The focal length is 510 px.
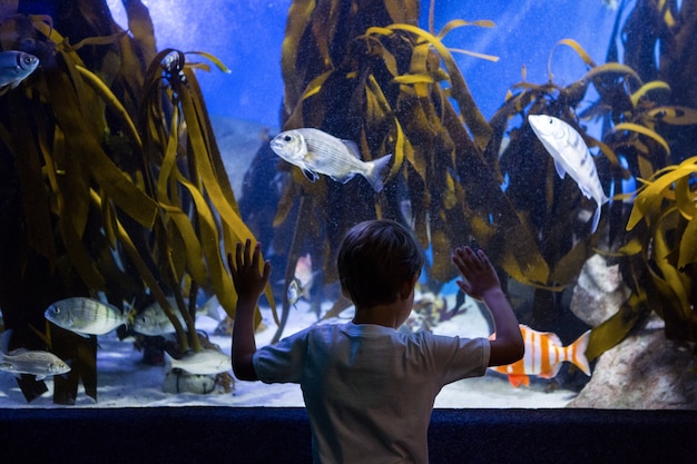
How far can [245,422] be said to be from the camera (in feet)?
9.05

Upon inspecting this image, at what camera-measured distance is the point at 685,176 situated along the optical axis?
10.3 ft

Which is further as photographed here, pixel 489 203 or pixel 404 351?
pixel 489 203

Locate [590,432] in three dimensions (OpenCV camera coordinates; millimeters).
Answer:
(1305, 1080, 2762)

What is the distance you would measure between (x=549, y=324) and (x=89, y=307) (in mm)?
3005

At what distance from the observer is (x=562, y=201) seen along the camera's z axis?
367cm

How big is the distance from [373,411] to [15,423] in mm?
2393

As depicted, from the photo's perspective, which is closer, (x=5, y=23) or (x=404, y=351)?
(x=404, y=351)

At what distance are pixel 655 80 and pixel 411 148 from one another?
186 cm

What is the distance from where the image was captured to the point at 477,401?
3.19 meters

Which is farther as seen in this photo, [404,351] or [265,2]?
[265,2]

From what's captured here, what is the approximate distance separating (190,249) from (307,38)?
164 centimetres

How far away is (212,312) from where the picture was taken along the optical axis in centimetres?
368

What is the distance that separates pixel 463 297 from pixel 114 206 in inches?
108

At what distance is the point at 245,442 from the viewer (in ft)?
9.11

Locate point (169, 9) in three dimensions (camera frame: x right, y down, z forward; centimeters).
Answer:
(-124, -155, 356)

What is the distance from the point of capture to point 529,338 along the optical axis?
2742 mm

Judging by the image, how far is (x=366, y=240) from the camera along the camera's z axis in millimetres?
1370

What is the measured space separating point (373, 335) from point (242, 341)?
1.24ft

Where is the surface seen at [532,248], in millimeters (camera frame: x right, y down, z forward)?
(1299, 118, 3611)

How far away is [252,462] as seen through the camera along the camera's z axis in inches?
110
